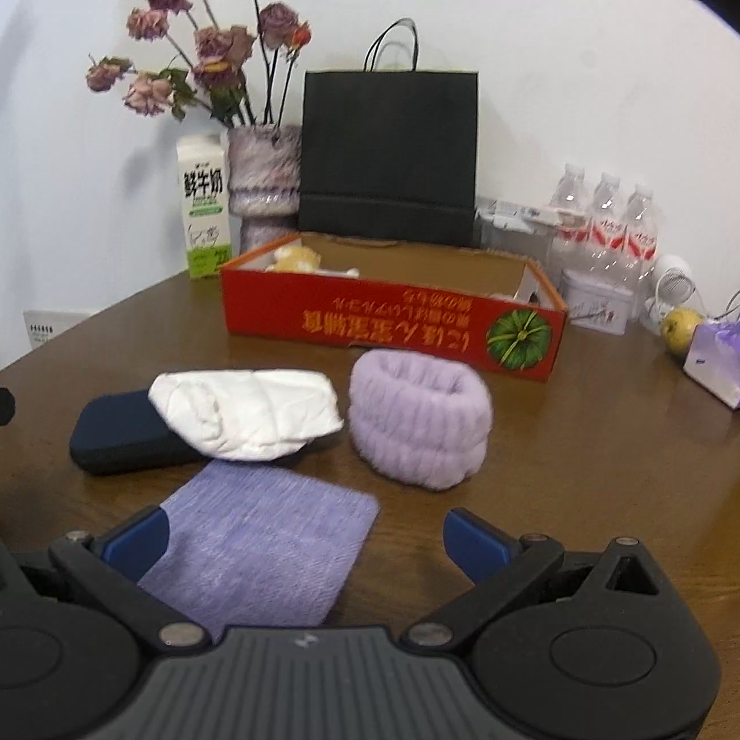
The distance from the crumpled white cloth near x=249, y=412 to the flat purple cloth near x=262, y=540 is 8 centimetres.
Between the red cardboard box near x=386, y=324 and the dark navy case near x=124, y=429, the lens is nearest to the dark navy case.
The actual length of the crumpled white cloth near x=249, y=412 is close to 11 centimetres.
The depth of the tin near x=595, y=299 is 46 centimetres.
Relative to the camera, the lilac fuzzy wristband near x=420, y=415 sits at a depth of 21 centimetres.
